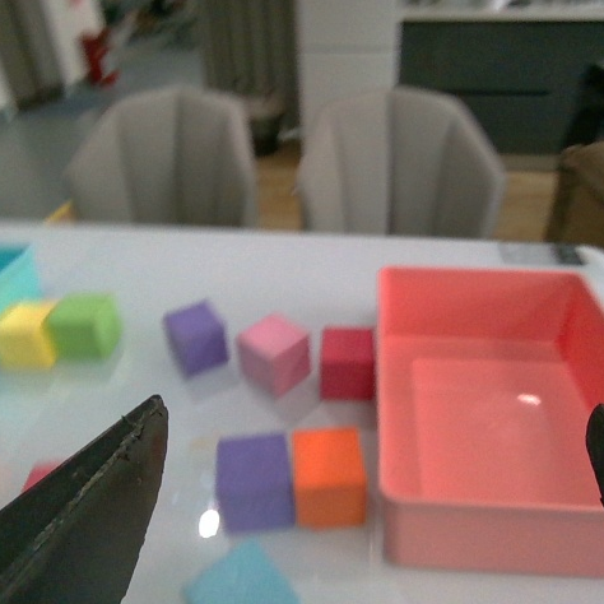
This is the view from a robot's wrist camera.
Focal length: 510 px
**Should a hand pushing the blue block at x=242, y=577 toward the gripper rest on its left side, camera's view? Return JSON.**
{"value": "yes"}

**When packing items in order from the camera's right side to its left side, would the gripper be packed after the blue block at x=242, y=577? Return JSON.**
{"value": "no"}

